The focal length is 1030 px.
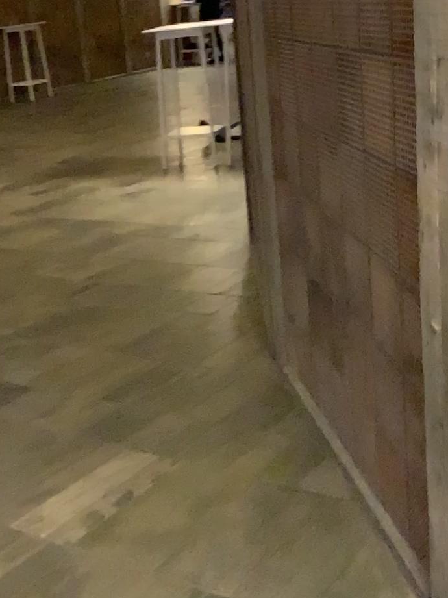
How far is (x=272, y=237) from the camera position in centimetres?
378

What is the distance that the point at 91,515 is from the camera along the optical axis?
3153mm

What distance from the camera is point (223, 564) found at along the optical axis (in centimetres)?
283

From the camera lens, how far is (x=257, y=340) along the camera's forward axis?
446cm

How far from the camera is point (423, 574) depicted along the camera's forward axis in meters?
2.53

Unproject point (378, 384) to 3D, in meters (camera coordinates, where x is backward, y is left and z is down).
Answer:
(-2.79, -0.41, 0.23)

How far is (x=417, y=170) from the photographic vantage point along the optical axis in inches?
85.4

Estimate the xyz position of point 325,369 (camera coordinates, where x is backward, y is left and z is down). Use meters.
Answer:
(-3.42, -0.33, 0.23)

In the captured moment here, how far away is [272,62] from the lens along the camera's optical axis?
136 inches

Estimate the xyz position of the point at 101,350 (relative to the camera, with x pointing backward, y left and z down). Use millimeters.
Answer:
(-4576, 544, 229)

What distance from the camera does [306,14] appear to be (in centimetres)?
300

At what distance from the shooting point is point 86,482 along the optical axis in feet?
11.1
